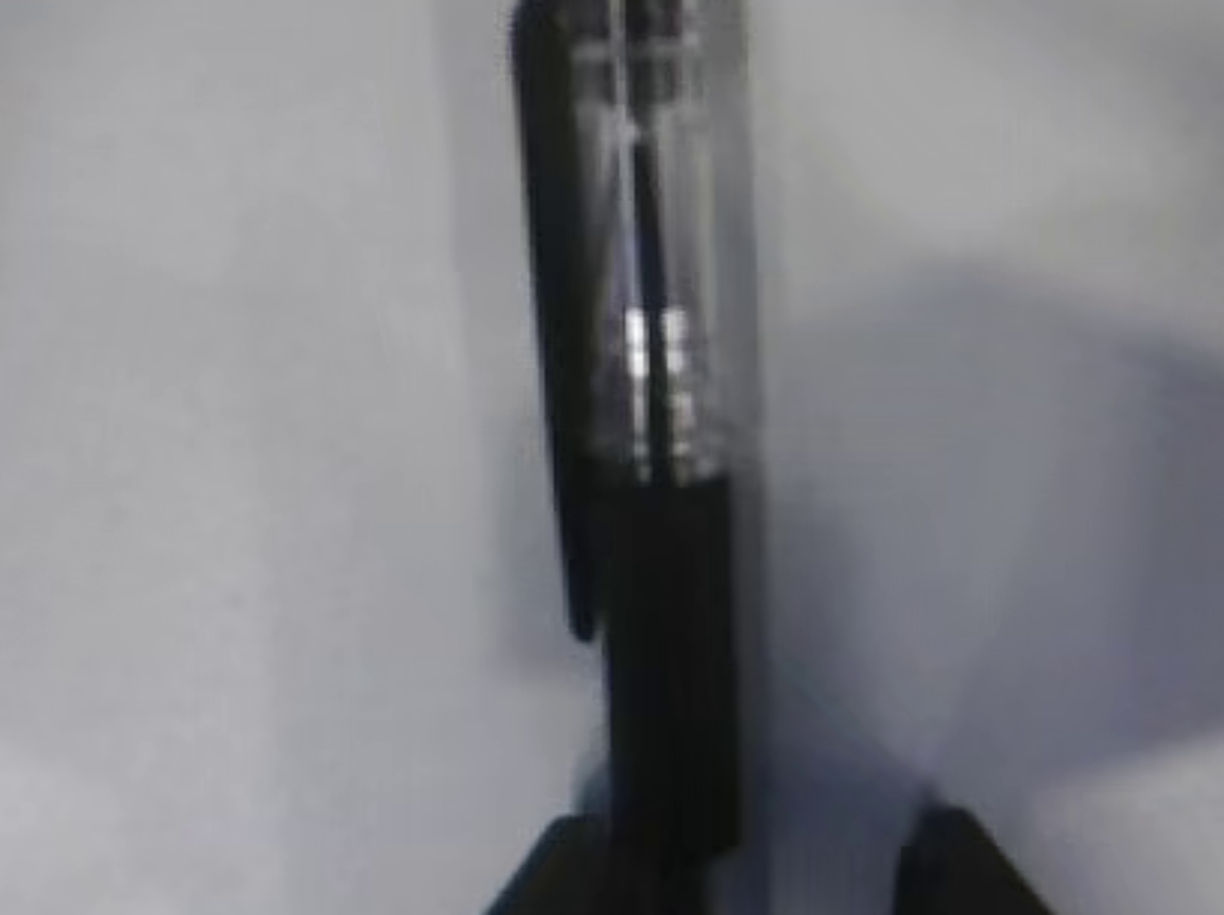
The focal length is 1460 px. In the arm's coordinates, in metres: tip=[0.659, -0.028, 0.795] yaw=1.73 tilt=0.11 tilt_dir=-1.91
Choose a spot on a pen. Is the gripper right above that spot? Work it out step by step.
Pen: pixel (671, 578)
Where the gripper would land: (748, 858)
Gap right in the image: about -0.005 m
Gap up in the image: about 0.027 m
Image right, in the arm's axes = (cos(yaw), sin(yaw)) = (cos(1.73), sin(1.73)) = (-0.159, 0.987)
Image up, in the arm's axes = (-sin(yaw), cos(yaw)) = (-0.987, -0.159)
Move = gap right * image right + gap up * image up = -0.005 * (-0.159, 0.987) + 0.027 * (-0.987, -0.159) = (-0.026, -0.009) m
Target = tip + move = (0.659, -0.028) + (-0.026, -0.009) = (0.633, -0.037) m
Length of the move = sqrt((-0.026)^2 + (-0.009)^2) = 0.028 m
Lined up (within 0.02 m)? 0.028 >= 0.02, so no
